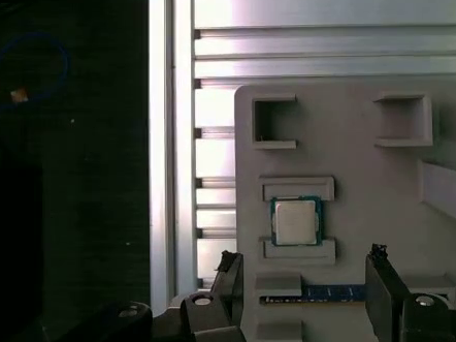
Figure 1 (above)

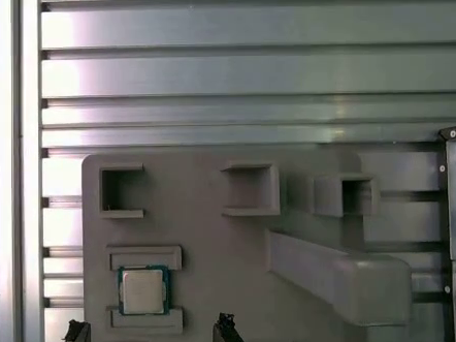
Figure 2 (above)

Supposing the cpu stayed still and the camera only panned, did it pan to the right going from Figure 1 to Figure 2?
yes
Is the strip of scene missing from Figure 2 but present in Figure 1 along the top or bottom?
bottom
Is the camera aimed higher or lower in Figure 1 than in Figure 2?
lower
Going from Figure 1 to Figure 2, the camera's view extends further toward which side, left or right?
right
